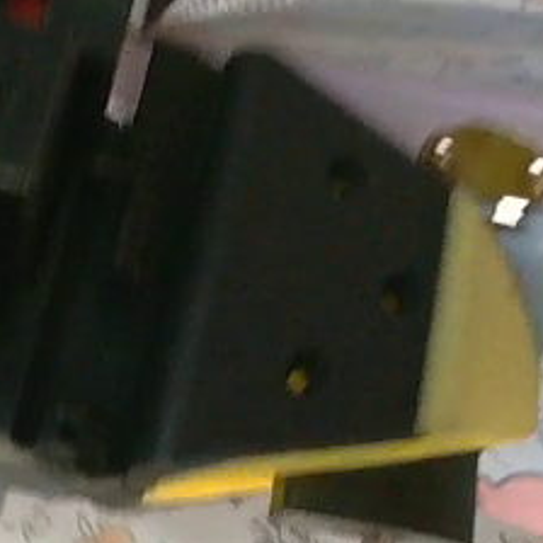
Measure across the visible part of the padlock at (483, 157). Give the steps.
True size: about 1.8 cm
Edges: (452, 129), (535, 204)
Size in pixels = sqrt((535 - 452)^2 + (204 - 129)^2) = 112 px
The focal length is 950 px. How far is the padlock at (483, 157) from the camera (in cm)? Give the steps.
Distance = focal length * true size / size in pixels = 950 * 1.8 / 112 = 15.3 cm
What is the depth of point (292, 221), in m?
0.122
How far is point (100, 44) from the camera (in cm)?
10.6
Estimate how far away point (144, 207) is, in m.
0.125
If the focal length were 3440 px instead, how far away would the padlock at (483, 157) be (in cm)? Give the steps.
Distance = focal length * true size / size in pixels = 3440 * 1.8 / 112 = 55.3 cm
